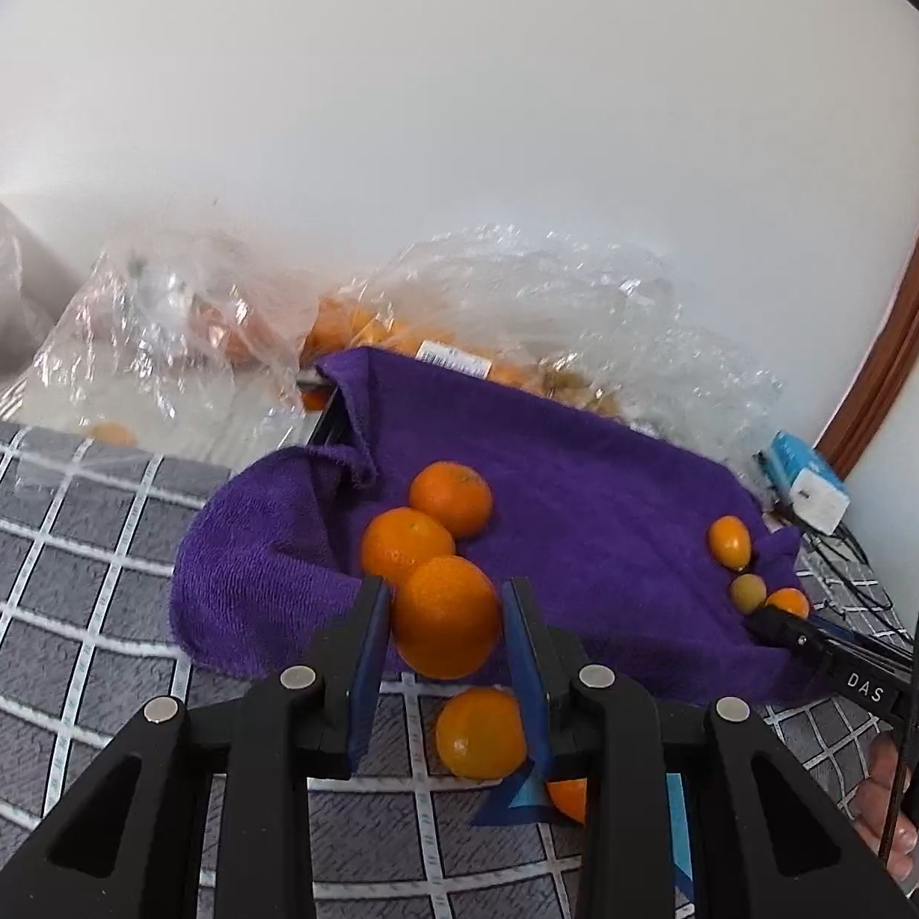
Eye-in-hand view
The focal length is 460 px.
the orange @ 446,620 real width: 2.8 centimetres
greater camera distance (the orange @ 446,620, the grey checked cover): The grey checked cover
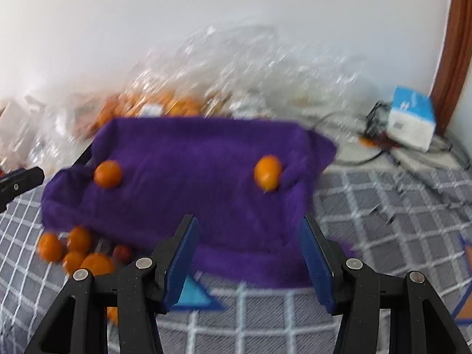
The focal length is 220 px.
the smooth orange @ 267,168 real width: 3.2 centimetres
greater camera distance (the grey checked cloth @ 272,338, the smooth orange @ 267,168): The smooth orange
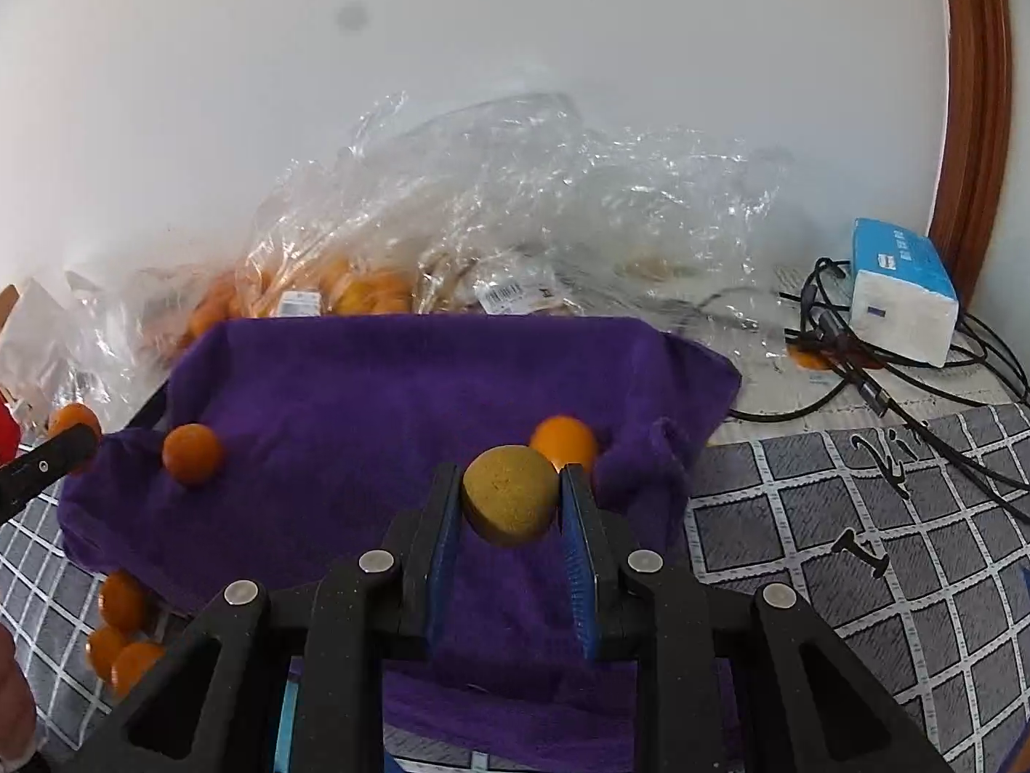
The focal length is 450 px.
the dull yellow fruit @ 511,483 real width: 2.3 centimetres
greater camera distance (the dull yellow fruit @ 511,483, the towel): The towel
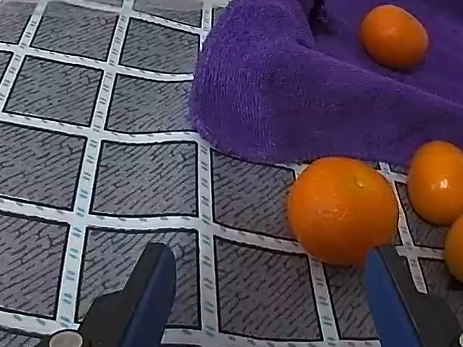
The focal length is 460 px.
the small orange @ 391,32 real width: 4.0 centimetres
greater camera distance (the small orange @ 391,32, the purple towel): The small orange
